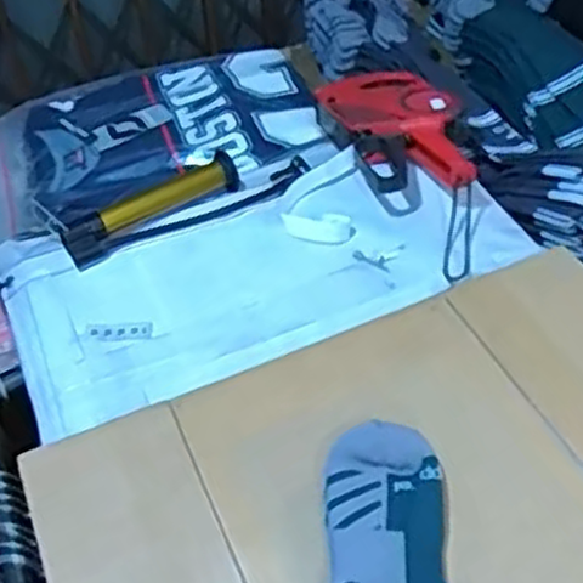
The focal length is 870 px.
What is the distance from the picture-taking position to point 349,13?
3.573ft

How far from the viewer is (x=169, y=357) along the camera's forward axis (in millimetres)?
753

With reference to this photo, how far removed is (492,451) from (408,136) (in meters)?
0.35

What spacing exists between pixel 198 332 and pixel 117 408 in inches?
3.93

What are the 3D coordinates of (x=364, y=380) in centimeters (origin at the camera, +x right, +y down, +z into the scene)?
(5.9, 7.2, 72.4)

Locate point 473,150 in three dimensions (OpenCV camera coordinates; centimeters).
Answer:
(19.7, -15.6, 95.7)

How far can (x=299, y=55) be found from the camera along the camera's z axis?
1.21 metres

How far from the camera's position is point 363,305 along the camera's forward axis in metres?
0.78

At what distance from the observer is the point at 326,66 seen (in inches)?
43.05

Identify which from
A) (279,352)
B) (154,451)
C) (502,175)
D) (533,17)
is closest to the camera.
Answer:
(154,451)

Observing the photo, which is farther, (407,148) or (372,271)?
(407,148)

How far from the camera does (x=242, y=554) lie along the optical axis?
2.040 feet

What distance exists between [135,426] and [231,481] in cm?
9.4

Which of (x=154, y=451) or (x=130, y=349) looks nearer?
(x=154, y=451)

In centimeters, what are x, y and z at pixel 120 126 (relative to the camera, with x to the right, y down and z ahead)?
(-20.4, -19.7, 101.0)

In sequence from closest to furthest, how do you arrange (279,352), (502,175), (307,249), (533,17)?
(279,352), (307,249), (502,175), (533,17)

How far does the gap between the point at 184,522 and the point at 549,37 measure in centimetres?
75.4

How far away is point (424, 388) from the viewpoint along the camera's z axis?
2.339ft

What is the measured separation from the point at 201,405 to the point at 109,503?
0.11 m

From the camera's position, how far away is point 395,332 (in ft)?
2.49

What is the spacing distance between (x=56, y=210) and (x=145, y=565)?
415 millimetres

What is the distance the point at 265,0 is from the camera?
2088mm
